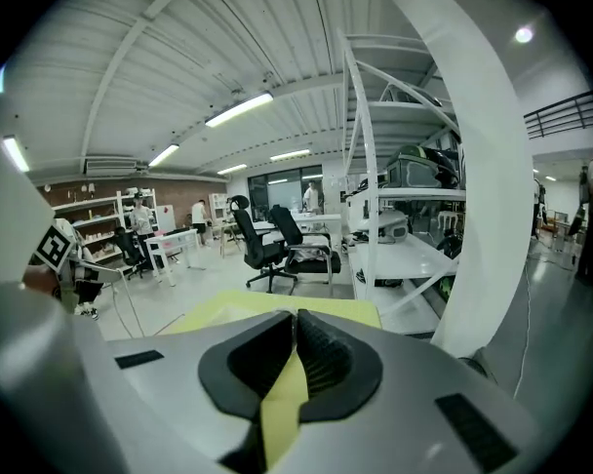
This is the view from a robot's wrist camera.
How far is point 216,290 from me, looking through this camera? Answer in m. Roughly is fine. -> 1.8 m.
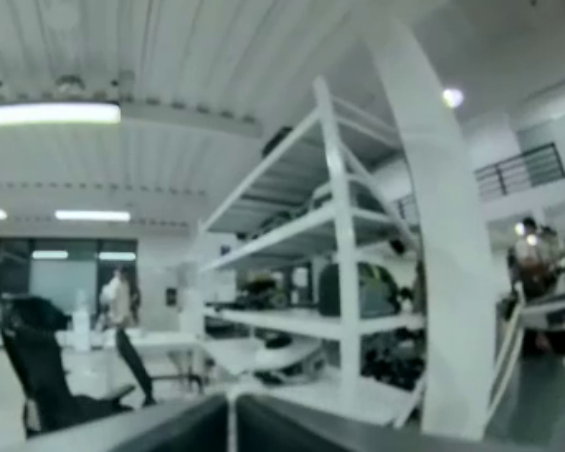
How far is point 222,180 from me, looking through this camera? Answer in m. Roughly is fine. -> 3.8 m.
